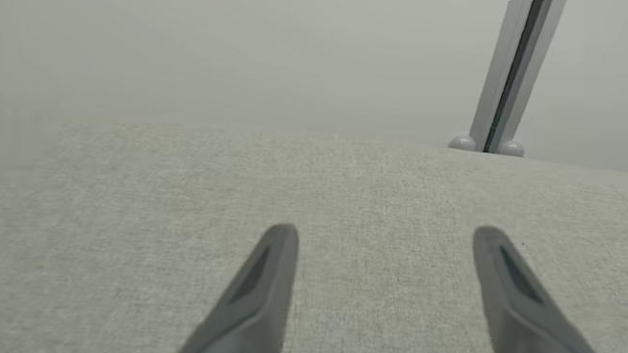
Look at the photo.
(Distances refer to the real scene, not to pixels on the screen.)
The estimated distance from the point at (x=549, y=184) to the point at (x=246, y=297) is 29.5 centimeters.
The distance from the camera to the point at (x=246, y=297) is 8.4 centimeters.
The point at (x=417, y=278) and the point at (x=136, y=9) are 51.4 centimeters apart.
The scene depth at the point at (x=251, y=225) is 24.7 centimeters.
Comparing the point at (x=549, y=184) with the point at (x=151, y=30), the object at greater depth is the point at (x=151, y=30).
